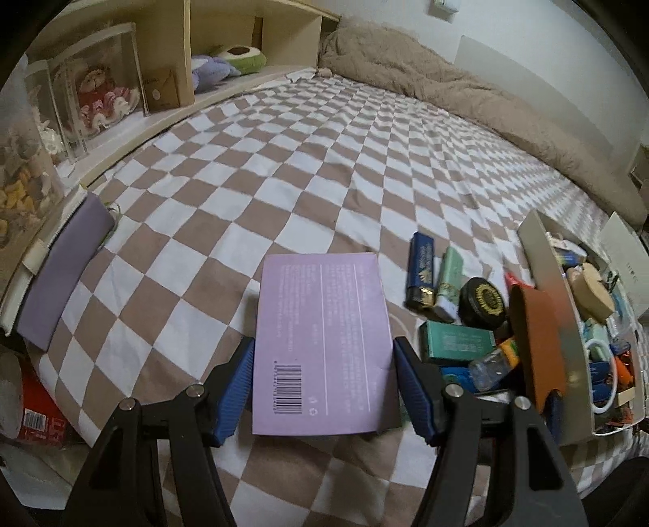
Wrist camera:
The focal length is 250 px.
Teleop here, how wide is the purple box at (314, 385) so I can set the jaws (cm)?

6.3

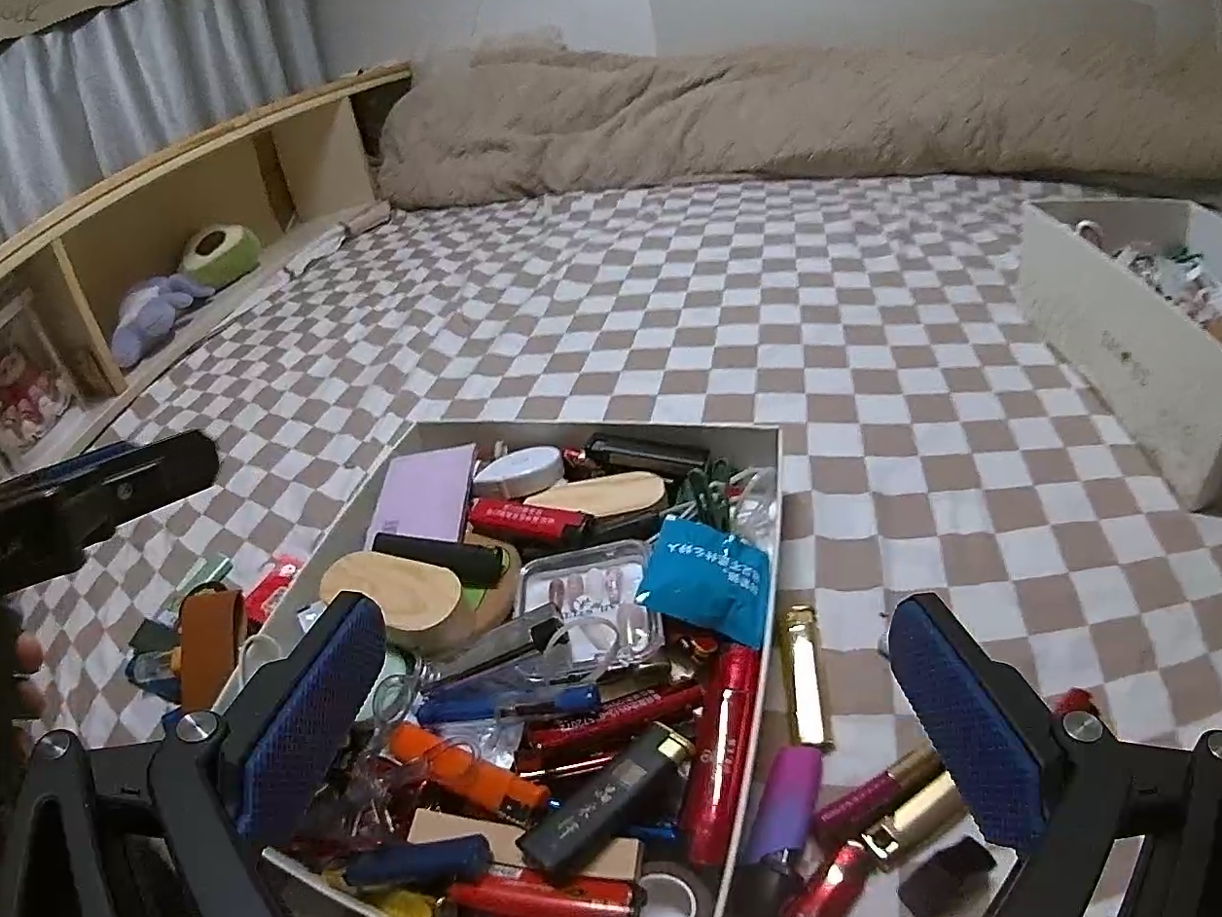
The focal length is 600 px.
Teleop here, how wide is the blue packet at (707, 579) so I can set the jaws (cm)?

6.2

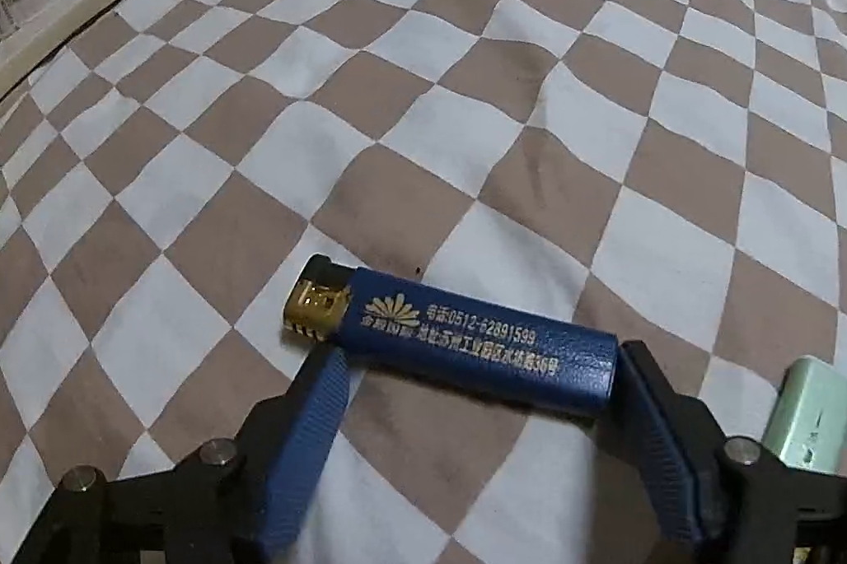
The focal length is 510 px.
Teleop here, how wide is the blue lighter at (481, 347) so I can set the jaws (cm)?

2.0

